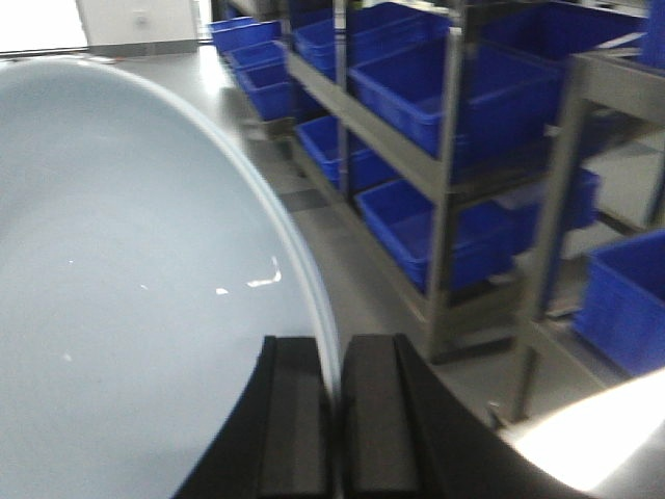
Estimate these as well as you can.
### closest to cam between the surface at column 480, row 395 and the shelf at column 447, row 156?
The shelf at column 447, row 156.

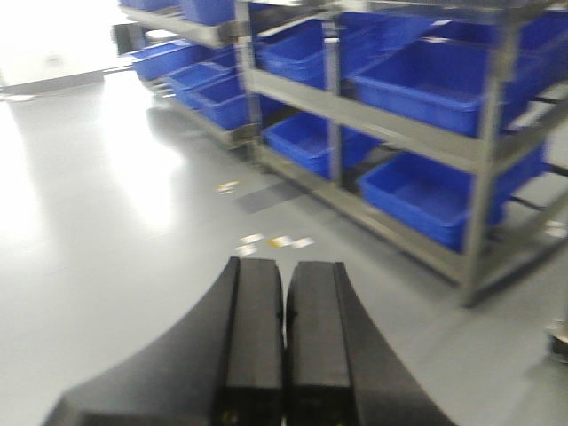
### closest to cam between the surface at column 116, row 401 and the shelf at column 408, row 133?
The surface at column 116, row 401.

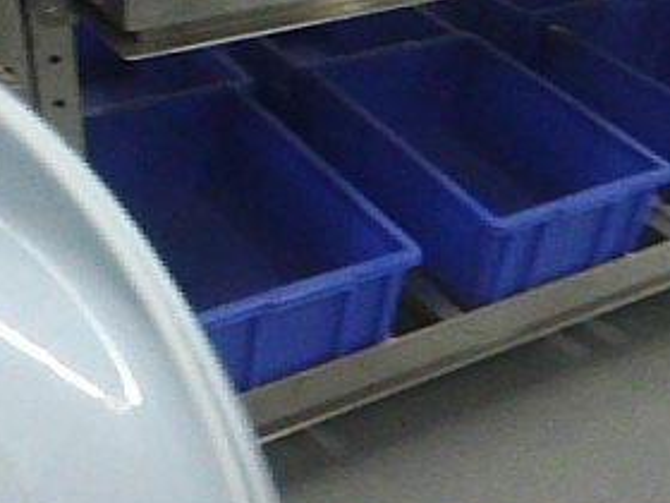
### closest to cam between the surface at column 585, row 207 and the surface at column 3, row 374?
The surface at column 3, row 374.

